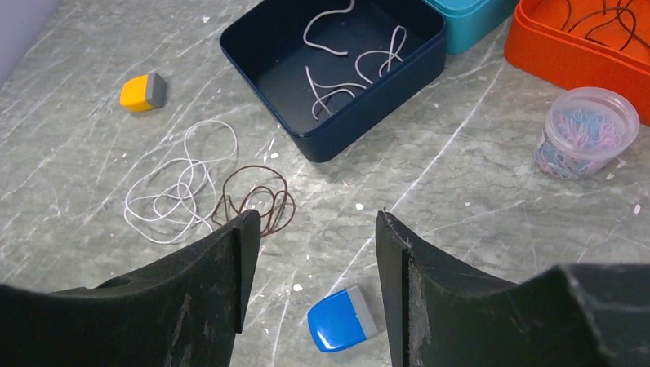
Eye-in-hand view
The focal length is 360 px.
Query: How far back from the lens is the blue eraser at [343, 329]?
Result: Approximately 11.2 inches
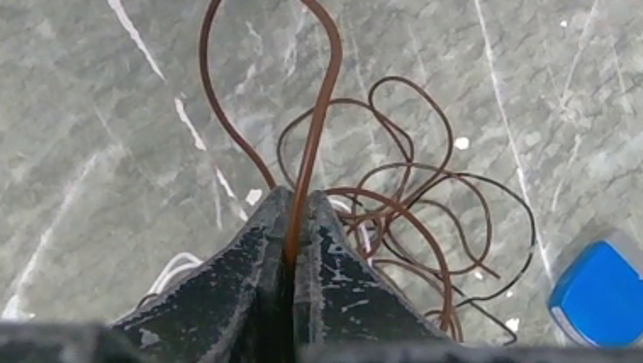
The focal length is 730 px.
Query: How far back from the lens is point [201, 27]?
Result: Approximately 14.9 inches
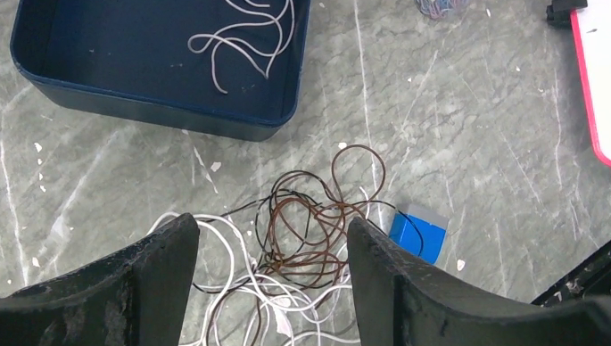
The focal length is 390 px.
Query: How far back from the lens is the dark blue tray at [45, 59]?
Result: Approximately 10.8 inches
